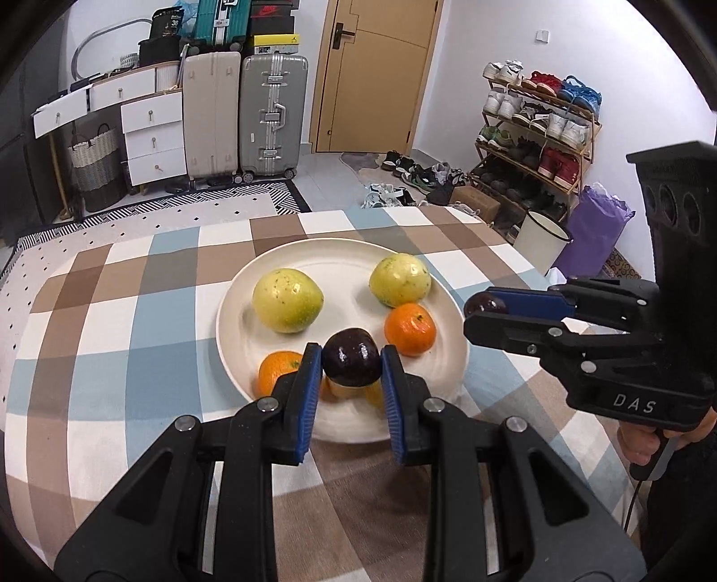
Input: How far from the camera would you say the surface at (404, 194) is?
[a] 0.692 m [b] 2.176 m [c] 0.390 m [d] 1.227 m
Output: [d] 1.227 m
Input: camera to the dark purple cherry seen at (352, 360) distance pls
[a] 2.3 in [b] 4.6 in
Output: [b] 4.6 in
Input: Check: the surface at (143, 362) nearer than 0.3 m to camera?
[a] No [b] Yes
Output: [b] Yes
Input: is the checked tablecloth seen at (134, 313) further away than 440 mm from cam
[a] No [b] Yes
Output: [a] No
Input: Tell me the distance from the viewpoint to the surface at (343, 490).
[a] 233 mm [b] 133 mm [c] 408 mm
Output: [b] 133 mm
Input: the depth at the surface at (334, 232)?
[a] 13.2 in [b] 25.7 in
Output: [a] 13.2 in
